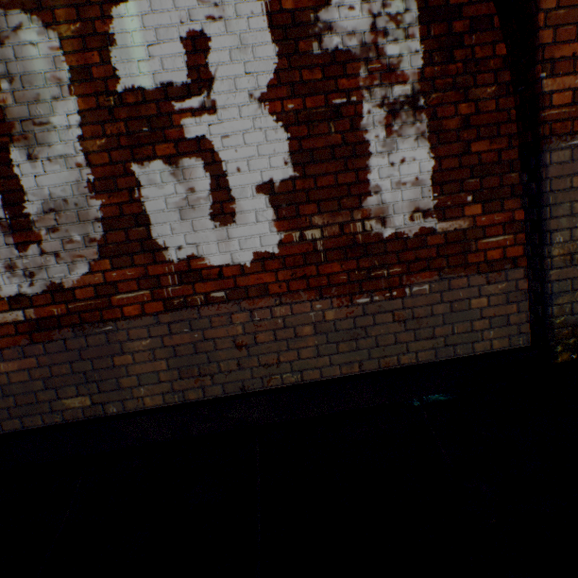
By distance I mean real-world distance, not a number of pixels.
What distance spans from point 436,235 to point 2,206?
317cm

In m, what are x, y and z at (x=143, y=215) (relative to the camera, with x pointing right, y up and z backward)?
(-1.06, 0.53, -2.20)

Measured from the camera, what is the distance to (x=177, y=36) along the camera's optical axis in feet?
6.69

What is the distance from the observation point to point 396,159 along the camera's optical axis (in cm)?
221

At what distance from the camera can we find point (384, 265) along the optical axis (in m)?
2.33

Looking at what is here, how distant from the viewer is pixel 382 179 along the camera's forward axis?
7.32ft

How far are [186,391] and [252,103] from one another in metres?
2.21

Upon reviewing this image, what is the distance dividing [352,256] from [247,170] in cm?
100

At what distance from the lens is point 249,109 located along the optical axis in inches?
83.7

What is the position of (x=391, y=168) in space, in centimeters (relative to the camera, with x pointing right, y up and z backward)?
(76, 90, -222)

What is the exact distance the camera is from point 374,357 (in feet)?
7.98

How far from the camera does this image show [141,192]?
85.8 inches

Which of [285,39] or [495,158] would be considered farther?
[495,158]

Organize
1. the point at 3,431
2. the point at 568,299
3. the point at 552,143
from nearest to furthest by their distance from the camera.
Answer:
the point at 552,143, the point at 568,299, the point at 3,431

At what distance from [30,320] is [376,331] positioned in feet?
8.59

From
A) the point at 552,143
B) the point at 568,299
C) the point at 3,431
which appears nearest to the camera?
the point at 552,143

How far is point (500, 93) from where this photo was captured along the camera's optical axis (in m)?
2.17

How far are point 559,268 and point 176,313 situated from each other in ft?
9.42

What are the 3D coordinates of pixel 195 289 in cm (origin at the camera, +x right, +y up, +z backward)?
(-70, 0, -230)

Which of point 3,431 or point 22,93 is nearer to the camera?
point 22,93

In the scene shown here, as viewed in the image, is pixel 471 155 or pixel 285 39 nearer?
pixel 285 39

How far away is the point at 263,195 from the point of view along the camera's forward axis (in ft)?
7.26

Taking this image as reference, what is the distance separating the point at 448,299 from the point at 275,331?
1.39m
